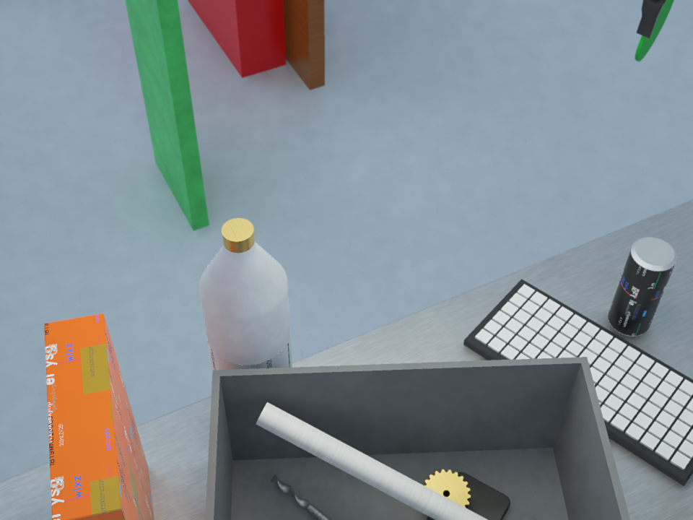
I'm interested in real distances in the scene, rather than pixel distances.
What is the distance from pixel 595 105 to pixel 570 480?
1.871m

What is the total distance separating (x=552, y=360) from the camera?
0.971 metres

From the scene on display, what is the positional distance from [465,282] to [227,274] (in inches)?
55.75

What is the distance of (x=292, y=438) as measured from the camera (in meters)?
0.956

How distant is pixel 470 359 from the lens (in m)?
1.179

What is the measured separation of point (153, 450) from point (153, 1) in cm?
110.1

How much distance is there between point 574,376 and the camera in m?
0.987

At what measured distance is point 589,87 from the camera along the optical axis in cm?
275.9

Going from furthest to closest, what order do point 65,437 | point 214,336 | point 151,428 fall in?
point 151,428
point 214,336
point 65,437

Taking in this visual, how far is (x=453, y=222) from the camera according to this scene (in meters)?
2.399

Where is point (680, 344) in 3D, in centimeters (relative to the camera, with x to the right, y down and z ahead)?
(41.8, 10.6, 119.7)

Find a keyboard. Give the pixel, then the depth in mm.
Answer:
[619, 370], 1150 mm

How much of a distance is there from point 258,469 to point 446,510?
232 millimetres

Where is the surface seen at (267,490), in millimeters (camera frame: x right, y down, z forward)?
(-87, 254, 1055)

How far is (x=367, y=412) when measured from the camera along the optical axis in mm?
1018

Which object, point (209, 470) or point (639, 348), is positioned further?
point (639, 348)

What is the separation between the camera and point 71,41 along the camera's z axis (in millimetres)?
2878

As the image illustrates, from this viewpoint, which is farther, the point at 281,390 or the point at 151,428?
the point at 151,428
